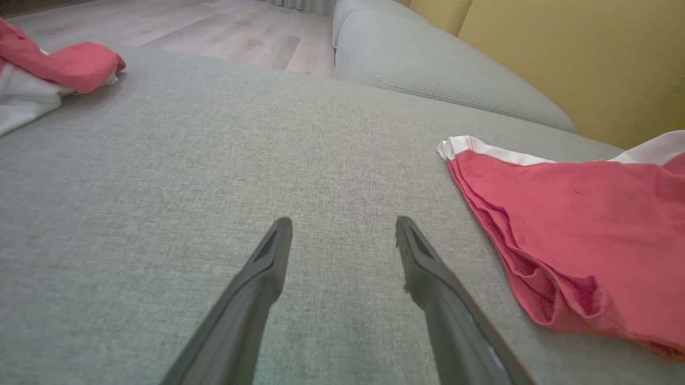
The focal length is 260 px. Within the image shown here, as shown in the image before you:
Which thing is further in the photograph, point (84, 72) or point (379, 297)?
point (84, 72)

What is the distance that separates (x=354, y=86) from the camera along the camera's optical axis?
33.2 cm

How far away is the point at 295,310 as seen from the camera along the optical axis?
0.12m

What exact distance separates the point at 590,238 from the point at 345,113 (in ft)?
0.71

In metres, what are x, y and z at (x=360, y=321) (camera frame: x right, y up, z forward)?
(0.008, -0.053, 0.119)

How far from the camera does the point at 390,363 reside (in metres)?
0.11

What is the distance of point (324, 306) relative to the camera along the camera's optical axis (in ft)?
0.39

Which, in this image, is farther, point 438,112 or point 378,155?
point 438,112

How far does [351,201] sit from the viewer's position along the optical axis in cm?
16.6

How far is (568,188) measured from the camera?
0.20 m

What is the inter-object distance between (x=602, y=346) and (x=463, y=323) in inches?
5.48

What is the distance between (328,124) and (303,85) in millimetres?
100

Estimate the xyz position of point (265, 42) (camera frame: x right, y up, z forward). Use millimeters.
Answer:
(-515, 1085, 1727)

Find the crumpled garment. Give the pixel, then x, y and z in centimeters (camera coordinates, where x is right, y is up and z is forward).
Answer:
[58, 64], at (-20.2, 10.0, 17.3)

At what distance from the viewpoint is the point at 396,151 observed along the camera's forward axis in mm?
217

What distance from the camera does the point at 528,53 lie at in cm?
86.3

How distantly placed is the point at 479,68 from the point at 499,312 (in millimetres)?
730

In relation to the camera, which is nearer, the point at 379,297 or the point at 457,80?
the point at 379,297
